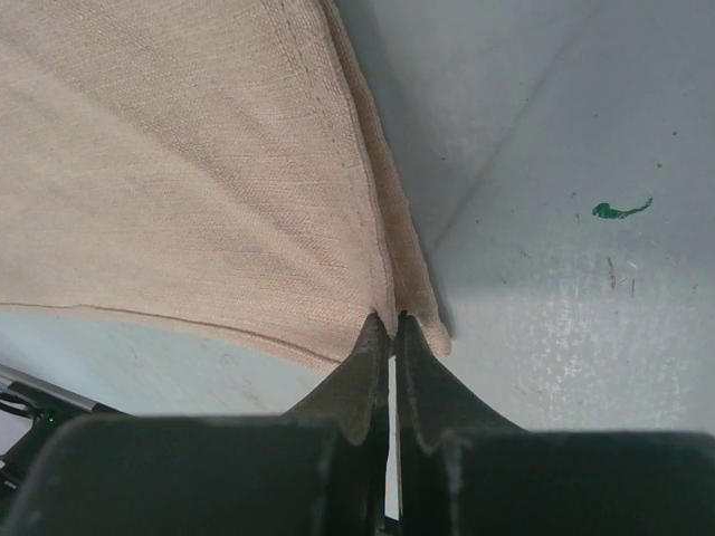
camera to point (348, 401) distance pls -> 8.2 centimeters
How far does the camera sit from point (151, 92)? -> 14.6 centimeters
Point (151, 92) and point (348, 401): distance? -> 11.4 centimeters
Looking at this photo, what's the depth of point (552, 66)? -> 9.0 centimeters
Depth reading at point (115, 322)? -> 29.7 centimeters
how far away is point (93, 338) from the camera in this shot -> 34.3 centimeters
